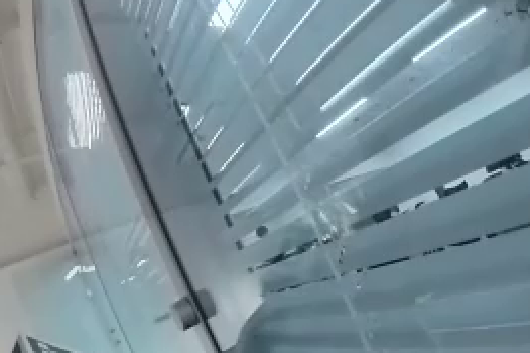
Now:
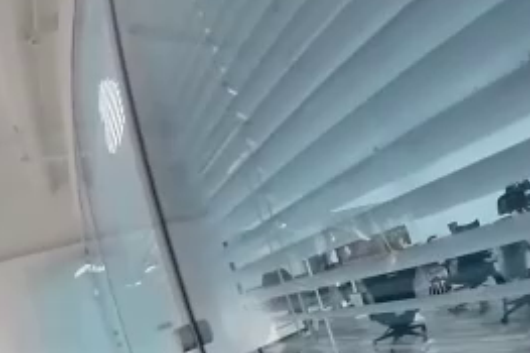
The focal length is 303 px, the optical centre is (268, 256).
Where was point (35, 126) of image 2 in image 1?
[7, 130]
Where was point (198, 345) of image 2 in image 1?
[200, 325]
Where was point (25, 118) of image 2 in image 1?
out of view
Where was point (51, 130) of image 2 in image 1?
[24, 132]
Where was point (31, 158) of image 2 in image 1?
[6, 163]
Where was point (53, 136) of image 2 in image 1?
[27, 138]
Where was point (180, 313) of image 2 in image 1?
[175, 290]
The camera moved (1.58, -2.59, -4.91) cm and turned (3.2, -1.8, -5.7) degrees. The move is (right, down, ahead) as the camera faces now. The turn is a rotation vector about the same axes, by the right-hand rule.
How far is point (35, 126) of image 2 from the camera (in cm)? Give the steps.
In image 1: (7, 130)
Lens distortion: too large to triangulate
Estimated depth ≈ 259.5 cm
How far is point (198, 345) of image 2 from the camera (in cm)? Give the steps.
In image 1: (200, 325)
Lens distortion: small
With the camera's turn undone = (200, 325) rotated by (-3.2, 1.8, 5.7) degrees = (202, 336)
Shift in y = 336 − 345 = -9 px, too small to triangulate
Estimated depth ≈ 33.9 cm
